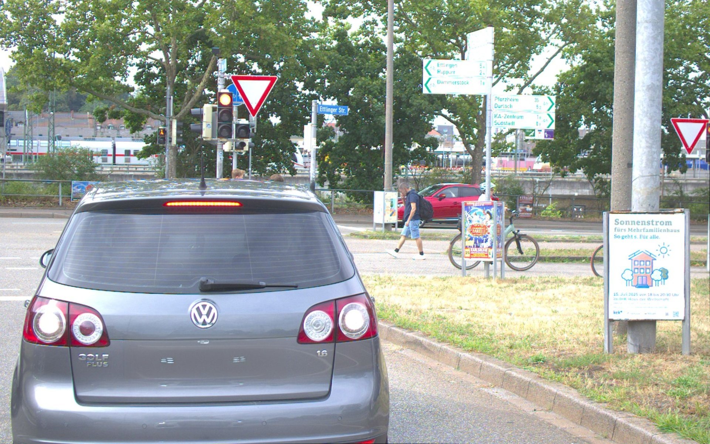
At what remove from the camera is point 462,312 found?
1402 centimetres

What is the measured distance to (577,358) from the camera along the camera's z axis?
10065 mm

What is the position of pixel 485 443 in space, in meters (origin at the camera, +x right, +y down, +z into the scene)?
(0.80, 1.35, 7.62)

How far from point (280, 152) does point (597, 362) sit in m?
41.5

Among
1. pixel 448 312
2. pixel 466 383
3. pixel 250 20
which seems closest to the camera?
pixel 466 383

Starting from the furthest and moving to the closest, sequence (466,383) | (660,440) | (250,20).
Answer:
(250,20), (466,383), (660,440)

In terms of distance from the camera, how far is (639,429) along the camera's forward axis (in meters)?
7.44

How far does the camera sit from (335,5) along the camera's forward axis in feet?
157

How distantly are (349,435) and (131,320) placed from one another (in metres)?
1.05

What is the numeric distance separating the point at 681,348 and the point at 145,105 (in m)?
38.9

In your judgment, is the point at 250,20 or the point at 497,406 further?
the point at 250,20

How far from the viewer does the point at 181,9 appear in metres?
43.9

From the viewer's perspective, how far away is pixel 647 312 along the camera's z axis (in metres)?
10.2

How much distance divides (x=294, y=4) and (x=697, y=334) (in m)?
32.6

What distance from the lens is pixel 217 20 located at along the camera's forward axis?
41591 millimetres

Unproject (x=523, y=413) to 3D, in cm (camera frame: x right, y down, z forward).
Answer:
(116, 132, 860)

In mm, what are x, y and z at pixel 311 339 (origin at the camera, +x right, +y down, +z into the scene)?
(-176, 517, 5427)

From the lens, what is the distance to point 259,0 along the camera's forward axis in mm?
42170

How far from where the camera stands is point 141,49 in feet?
143

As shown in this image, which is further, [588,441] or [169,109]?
[169,109]

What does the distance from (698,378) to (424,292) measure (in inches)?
313

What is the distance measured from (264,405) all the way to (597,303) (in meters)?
10.9

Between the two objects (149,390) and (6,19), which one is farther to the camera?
(6,19)
